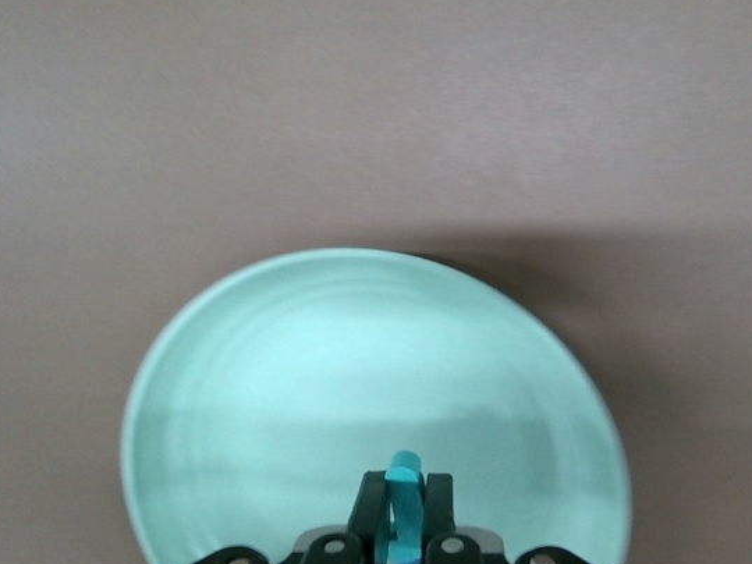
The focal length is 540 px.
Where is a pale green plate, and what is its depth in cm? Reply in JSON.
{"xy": [322, 362], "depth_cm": 21.9}
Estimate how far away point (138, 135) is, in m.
0.212
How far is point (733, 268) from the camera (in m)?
0.195
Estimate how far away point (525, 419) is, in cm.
21.2
